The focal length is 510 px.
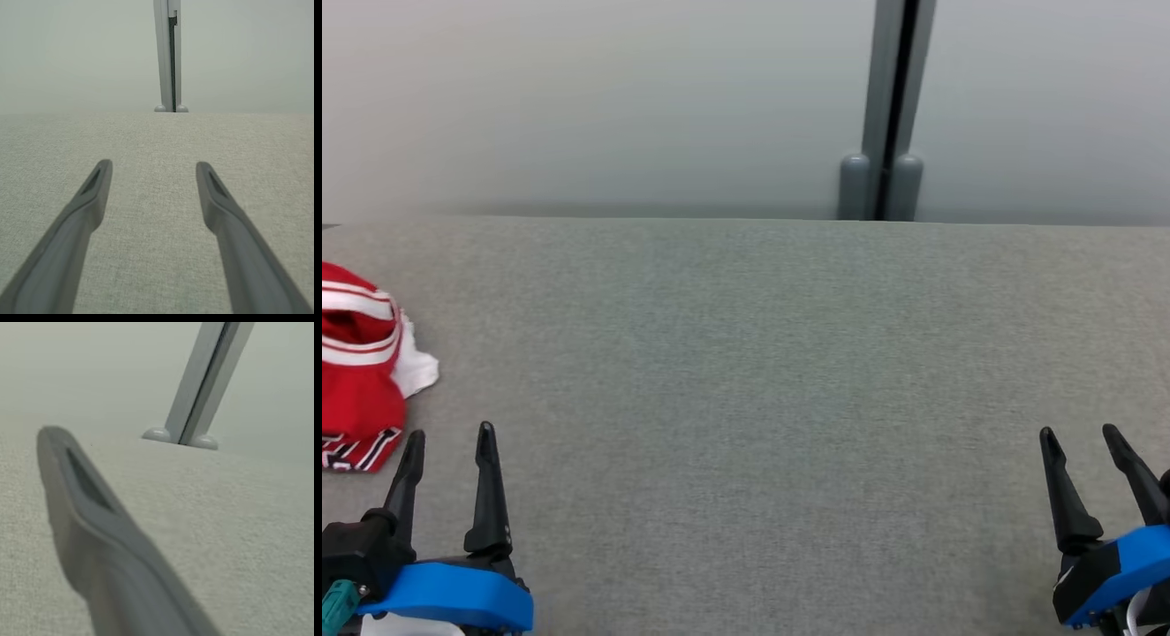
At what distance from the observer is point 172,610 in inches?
2.92

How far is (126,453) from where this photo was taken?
45.4 centimetres

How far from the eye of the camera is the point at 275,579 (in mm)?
356

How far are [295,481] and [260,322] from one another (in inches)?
13.05

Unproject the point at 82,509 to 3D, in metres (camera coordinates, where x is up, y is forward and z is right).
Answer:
(-0.005, 0.084, -0.011)

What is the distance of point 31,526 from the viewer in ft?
1.04

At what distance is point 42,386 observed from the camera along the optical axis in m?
0.73

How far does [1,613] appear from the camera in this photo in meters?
0.26

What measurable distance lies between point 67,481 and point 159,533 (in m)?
0.27

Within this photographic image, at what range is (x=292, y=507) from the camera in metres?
0.45

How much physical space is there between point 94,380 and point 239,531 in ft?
1.35

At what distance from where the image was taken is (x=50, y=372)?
0.72 metres

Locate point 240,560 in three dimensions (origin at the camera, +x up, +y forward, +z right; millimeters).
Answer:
(-49, 362, 47)

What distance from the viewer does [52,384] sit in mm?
728

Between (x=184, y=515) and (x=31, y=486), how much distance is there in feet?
0.35

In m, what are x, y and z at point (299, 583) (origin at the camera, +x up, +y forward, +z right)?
(-0.060, 0.360, 0.078)
